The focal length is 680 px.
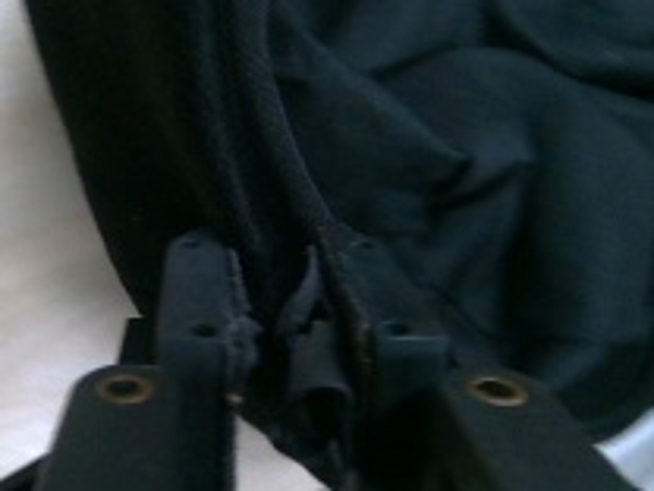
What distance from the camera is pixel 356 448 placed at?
84 mm

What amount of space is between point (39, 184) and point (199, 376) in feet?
0.392

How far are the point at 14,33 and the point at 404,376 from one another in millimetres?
147

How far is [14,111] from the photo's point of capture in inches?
6.71

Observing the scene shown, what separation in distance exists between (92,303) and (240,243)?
94 millimetres

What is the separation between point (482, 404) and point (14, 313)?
0.449ft

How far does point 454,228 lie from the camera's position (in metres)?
0.215

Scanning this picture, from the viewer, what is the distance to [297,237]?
0.106 m

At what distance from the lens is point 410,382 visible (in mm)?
82

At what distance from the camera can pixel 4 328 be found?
167mm

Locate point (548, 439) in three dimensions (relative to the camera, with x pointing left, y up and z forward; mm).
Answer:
(-21, -18, 69)

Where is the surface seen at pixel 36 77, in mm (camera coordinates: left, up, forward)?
(78, 45, 174)

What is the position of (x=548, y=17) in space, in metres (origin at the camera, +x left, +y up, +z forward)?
(-0.076, 0.080, 0.256)

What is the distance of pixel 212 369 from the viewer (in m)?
0.077

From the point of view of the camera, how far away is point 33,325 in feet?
0.563

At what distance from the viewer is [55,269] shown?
0.176 m
